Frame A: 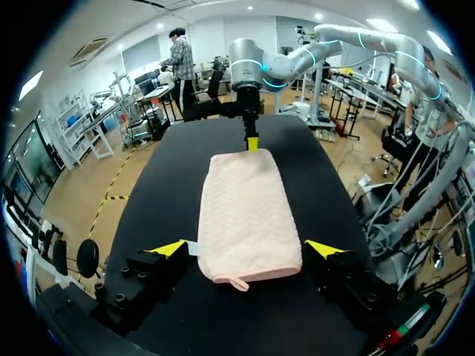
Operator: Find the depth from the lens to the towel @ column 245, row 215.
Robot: 31.7 cm
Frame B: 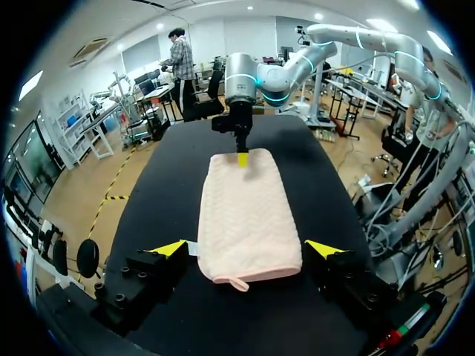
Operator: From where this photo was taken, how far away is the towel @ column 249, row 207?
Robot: 32.9 cm
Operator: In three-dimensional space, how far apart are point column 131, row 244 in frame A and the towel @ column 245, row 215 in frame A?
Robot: 30.2 cm
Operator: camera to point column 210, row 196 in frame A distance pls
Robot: 37.1 cm
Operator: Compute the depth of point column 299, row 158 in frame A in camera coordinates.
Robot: 48.5 cm
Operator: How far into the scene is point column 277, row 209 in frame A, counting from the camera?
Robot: 32.2 cm
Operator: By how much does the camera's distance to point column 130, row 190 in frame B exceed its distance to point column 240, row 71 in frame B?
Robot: 106.0 cm
